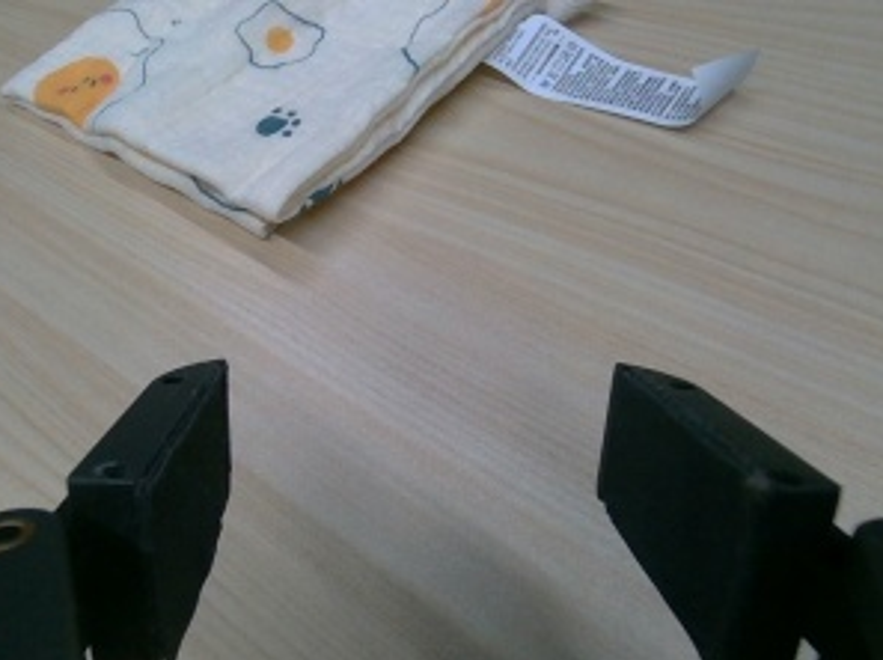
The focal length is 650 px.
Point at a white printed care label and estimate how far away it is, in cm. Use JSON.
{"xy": [551, 63], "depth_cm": 21.9}
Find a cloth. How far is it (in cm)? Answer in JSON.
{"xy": [251, 96], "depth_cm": 21.2}
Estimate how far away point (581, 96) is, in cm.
21.1
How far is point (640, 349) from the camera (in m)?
0.156
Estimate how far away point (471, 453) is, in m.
0.147
